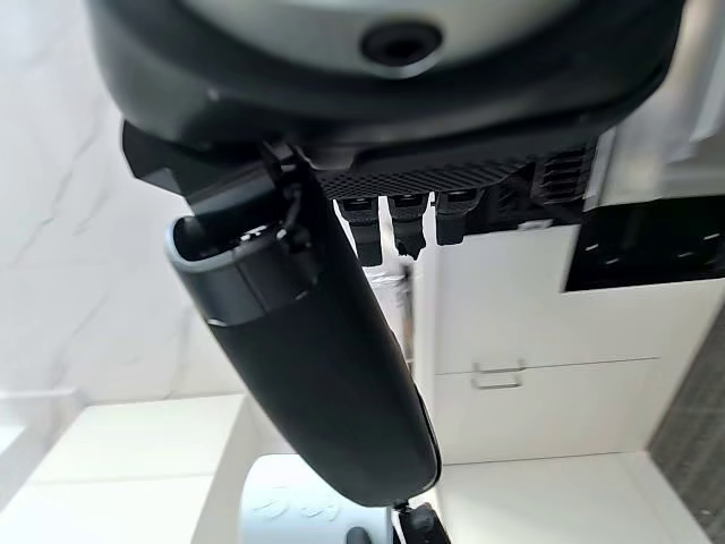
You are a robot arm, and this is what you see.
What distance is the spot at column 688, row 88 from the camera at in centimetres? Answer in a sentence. The depth is 31.7 centimetres.
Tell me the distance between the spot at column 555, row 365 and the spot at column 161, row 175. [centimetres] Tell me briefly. About 100.5 centimetres.
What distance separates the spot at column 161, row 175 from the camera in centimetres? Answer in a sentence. The spot at column 161, row 175 sits about 5.8 centimetres away.
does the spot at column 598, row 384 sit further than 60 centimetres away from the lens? Yes
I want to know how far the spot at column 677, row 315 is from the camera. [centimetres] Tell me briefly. Depth: 81.7 centimetres.
